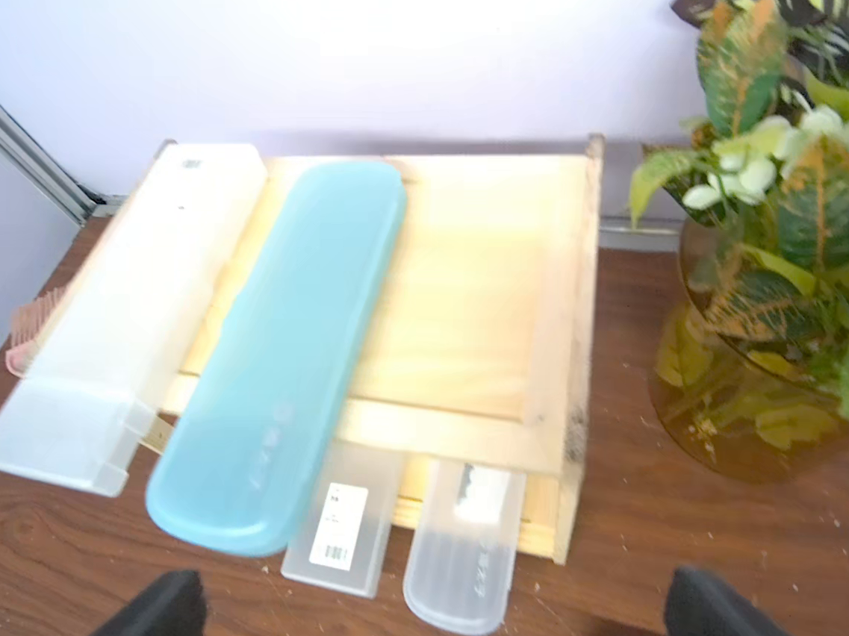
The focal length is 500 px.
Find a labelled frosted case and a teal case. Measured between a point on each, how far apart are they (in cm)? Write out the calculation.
Labelled frosted case: pixel (464, 541), depth ≈ 37.8 cm
Teal case: pixel (235, 475), depth ≈ 22.4 cm
Offset in the image plane ≈ 15.1 cm
Depth offset = 37.8 - 22.4 = 15.4 cm
Distance = √(offset in the image plane² + depth offset²) = √(15.1² + 15.4²) = 21.6 cm
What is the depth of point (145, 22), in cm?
47.0
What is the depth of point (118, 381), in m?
0.27
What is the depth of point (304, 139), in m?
0.54
